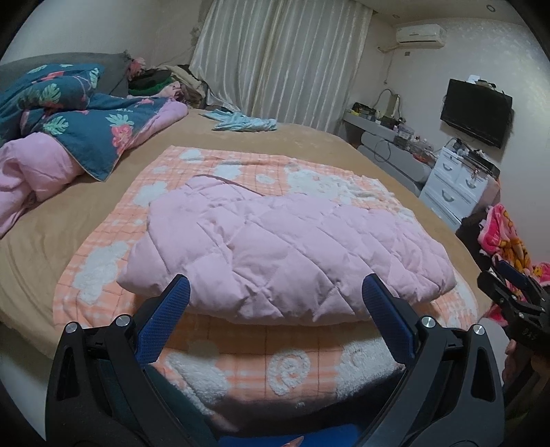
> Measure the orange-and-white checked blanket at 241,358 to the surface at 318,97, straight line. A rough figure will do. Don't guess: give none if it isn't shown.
3060mm.
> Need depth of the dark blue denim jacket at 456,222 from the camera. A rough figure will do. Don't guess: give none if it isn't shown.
none
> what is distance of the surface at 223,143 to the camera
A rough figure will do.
930mm.
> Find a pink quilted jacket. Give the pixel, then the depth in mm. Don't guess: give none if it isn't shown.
275,248, 264mm
